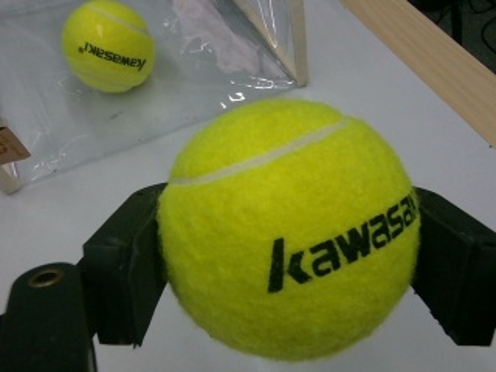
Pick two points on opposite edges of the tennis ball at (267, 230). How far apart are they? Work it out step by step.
Real span ≈ 6.0 cm
Edge pixels: (160, 230), (417, 230)
Span in pixels = 417 - 160 = 257 px
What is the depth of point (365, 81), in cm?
30.2
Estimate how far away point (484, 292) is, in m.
0.070
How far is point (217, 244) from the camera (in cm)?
6.9
